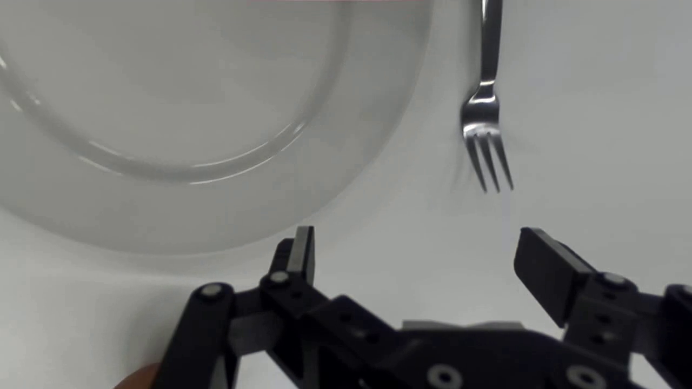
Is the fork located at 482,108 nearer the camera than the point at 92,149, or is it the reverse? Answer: the point at 92,149
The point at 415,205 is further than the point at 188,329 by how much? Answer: approx. 5.8 in
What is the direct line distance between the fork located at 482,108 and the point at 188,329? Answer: approx. 7.9 in
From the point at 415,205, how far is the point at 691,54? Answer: approx. 7.9 in
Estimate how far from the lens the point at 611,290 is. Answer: approx. 4.2 in
